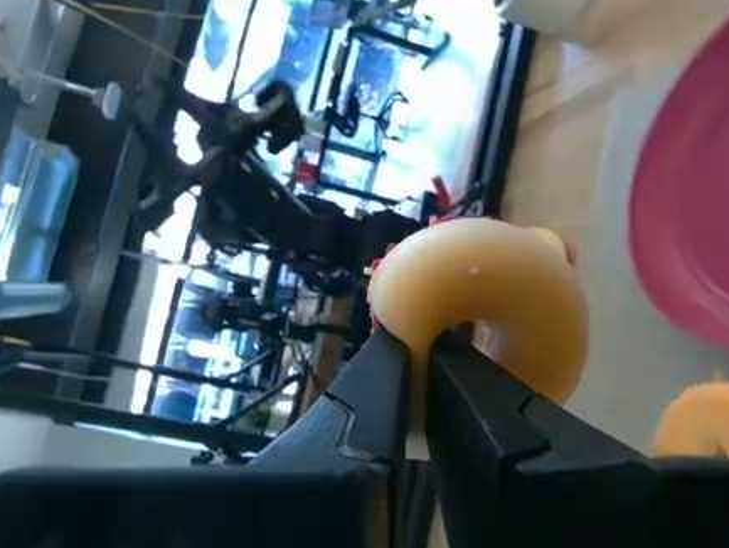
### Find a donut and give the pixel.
column 484, row 304

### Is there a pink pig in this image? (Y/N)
N

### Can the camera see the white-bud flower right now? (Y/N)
N

